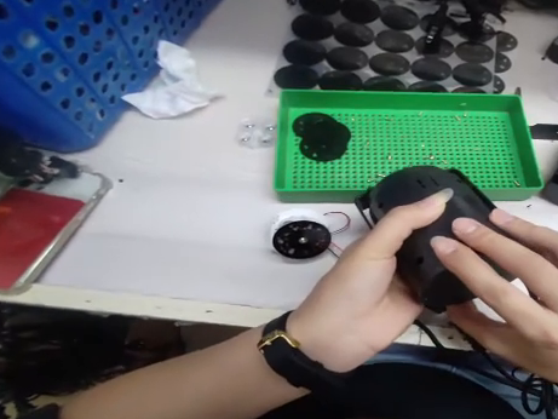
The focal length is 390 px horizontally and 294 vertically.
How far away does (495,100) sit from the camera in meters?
0.388

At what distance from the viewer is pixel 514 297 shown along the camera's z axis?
0.155m

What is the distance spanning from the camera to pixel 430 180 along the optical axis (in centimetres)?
23.5

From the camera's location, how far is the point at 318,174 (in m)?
0.391

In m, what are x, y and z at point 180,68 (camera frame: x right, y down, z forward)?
(-0.085, -0.177, 0.447)

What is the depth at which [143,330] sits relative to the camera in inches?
33.74

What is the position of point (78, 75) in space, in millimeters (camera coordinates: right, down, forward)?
(-149, -139, 398)

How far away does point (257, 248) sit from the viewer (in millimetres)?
372

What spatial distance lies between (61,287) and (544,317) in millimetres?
371

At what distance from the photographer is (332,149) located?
400 mm

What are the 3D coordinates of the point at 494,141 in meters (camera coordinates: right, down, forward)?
(0.219, -0.097, 0.371)

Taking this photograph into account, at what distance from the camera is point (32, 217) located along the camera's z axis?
47.8 centimetres

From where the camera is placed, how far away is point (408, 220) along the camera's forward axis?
0.209 meters

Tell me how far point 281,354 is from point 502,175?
0.985ft
